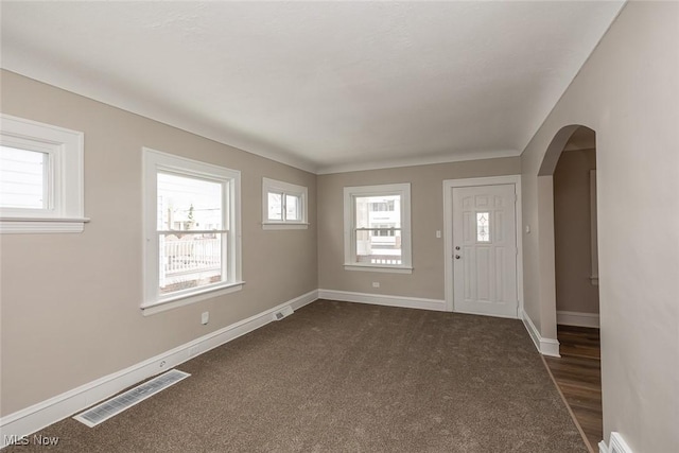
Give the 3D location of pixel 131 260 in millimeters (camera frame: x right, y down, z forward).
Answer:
(-1772, 289, 2615)

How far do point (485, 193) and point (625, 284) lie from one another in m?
3.28

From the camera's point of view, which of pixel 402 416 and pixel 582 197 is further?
pixel 582 197

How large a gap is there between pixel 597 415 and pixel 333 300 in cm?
382

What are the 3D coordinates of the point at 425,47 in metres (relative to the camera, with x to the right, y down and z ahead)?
(0.52, -1.09, 1.87)

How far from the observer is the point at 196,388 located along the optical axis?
252cm

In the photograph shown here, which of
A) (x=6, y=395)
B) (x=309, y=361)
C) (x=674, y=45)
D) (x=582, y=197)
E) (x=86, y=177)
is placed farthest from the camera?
(x=582, y=197)

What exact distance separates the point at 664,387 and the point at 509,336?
2686 mm

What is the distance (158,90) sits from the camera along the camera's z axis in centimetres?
245

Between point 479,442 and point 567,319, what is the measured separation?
3.16 meters

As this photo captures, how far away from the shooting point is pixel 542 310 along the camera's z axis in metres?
3.21

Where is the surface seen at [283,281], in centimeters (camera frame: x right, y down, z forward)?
(-84, 83, 465)

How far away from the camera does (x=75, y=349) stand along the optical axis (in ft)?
7.34

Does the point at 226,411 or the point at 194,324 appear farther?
the point at 194,324

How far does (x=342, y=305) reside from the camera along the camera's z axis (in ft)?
17.0

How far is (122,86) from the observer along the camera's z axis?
2.36 metres

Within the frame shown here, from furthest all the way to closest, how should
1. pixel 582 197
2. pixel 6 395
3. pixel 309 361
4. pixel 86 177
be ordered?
pixel 582 197, pixel 309 361, pixel 86 177, pixel 6 395

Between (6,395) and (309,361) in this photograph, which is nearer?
(6,395)

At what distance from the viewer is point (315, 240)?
561 centimetres

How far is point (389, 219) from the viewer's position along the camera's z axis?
5.22 meters

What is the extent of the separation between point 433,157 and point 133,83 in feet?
12.7

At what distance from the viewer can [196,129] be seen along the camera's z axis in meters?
3.22

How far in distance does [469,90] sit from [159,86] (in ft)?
8.04
